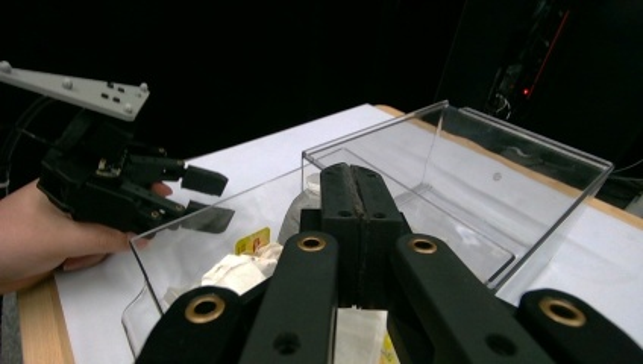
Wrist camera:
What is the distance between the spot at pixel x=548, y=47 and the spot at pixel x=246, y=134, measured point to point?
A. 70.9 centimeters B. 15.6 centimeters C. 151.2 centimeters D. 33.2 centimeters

C

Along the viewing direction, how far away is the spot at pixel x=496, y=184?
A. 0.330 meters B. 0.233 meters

A

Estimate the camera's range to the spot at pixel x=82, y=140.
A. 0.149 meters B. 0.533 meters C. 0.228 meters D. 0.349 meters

C

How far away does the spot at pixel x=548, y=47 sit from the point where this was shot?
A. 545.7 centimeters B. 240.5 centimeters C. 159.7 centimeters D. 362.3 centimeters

C

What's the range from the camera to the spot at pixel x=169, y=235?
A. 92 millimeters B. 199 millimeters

B

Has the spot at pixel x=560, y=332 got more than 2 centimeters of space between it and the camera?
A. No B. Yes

B

